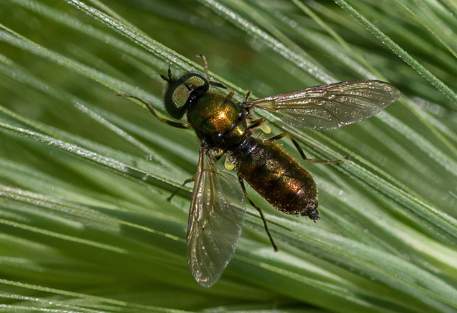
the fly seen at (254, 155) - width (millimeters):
11
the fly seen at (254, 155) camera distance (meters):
0.036
